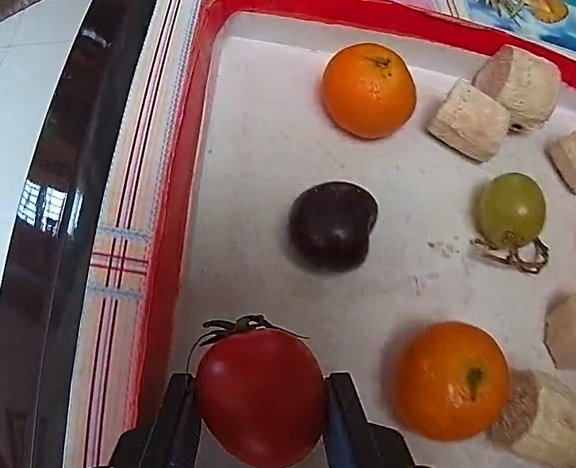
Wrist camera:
I'd like to know how much farther the point at <50, 17> is than the point at <448, 21> from where the camera is. No need to be exact. Use a full sentence. Compared with the point at <448, 21>, the point at <50, 17> is farther from the lens by 40 in.
I'd like to know how much farther the point at <65, 198> is than the point at <159, 385> from where the camera is. No need to be exact. Use a full sentence. Compared with the point at <159, 385>, the point at <65, 198> is farther from the lens by 2 in.
Length of the straight line joining the point at <367, 112> and the point at <312, 315>? No need to be exact. Reply in plain English. Straight-line distance, the point at <367, 112> to the point at <312, 315>: 3 in.
Please report the distance between the lens and the point at <324, 297>. No need to be exact. Use a full sentence. In this image, the depth of the point at <324, 297> is roughly 6 in.
